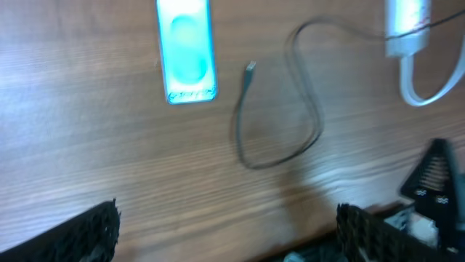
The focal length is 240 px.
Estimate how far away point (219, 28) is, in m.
0.346
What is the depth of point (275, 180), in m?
0.411
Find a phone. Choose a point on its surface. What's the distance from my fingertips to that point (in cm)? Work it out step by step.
Where the fingertips would meet: pixel (230, 215), depth ≈ 9.5 cm
Phone: pixel (184, 19), depth ≈ 32.3 cm
Forward = object depth − fingertip depth = 32.3 − 9.5 = 22.8 cm
Right of the fingertips ≈ -6.5 cm
Down from the fingertips ≈ -18.8 cm
Distance = √(forward² + right² + down²) = √(22.8² + (-6.5)² + (-18.8)²) = 30.3 cm
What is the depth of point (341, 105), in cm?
43.2
